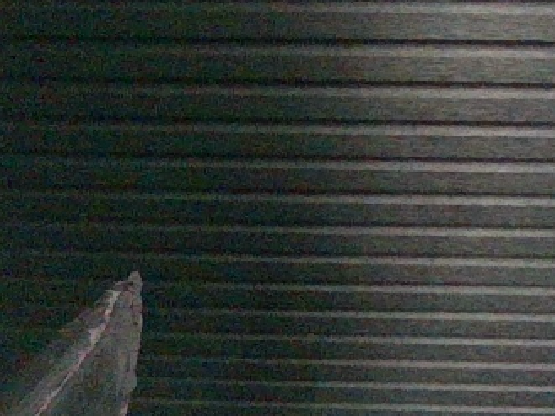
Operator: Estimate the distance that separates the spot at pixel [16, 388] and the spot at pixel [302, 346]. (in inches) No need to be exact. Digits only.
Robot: 15
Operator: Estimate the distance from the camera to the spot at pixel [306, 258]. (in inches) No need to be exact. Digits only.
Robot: 17
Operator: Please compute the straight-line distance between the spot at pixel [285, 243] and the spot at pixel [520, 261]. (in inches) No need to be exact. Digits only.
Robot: 6
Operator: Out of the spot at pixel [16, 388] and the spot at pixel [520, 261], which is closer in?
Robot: spot at pixel [16, 388]
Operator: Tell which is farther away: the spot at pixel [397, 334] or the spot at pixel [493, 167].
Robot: spot at pixel [397, 334]
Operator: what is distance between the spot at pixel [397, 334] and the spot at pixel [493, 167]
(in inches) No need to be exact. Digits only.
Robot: 6
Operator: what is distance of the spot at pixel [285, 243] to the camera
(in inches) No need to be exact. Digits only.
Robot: 16
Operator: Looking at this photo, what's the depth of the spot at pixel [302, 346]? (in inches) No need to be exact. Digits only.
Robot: 18
